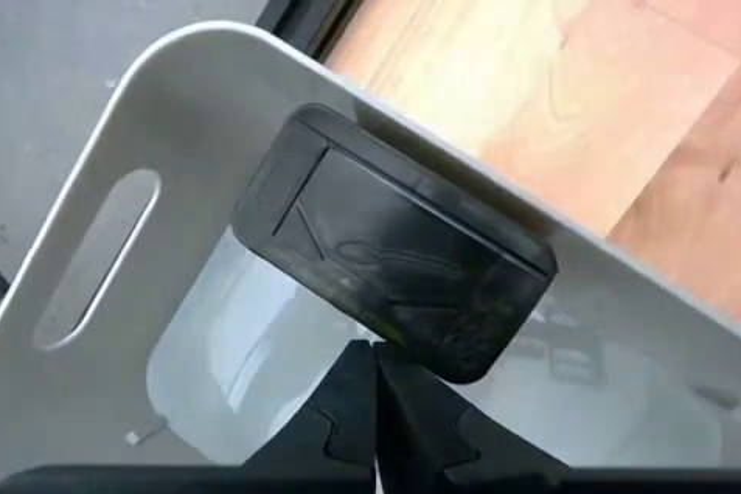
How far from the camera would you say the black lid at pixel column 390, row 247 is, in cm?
8.8 cm
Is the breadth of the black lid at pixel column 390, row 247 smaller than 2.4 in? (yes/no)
yes
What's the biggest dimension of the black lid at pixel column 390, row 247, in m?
0.055 m
